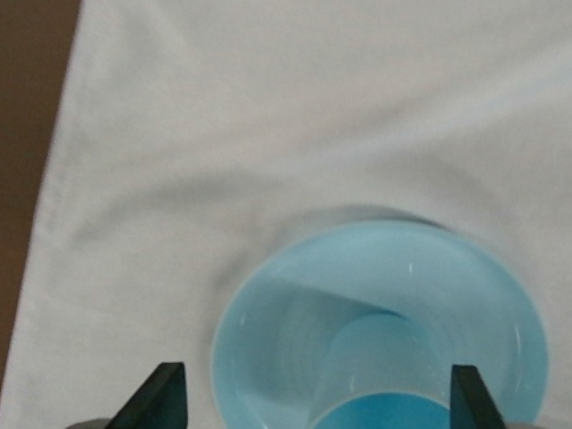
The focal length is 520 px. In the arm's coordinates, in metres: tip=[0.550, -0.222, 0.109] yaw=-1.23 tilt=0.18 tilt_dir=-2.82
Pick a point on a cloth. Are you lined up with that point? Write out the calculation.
Cloth: at (523, 66)
Spot straight below the gripper: (330, 268)
Offset right in the picture ≈ 0.095 m
Offset up in the picture ≈ 0.101 m
Picture right, in the arm's axes = (cos(yaw), sin(yaw)) = (cos(-1.23), sin(-1.23)) = (0.334, -0.942)
Picture up, in the arm's axes = (-sin(yaw), cos(yaw)) = (0.942, 0.334)
Move = offset right * picture right + offset up * picture up = 0.095 * (0.334, -0.942) + 0.101 * (0.942, 0.334) = (0.127, -0.056) m
Goal = tip + move = (0.550, -0.222) + (0.127, -0.056) = (0.677, -0.278) m
Distance to move = sqrt(0.127^2 + (-0.056)^2) = 0.139 m
Lined up (within 0.02 m)? 0.139 >= 0.02, so no
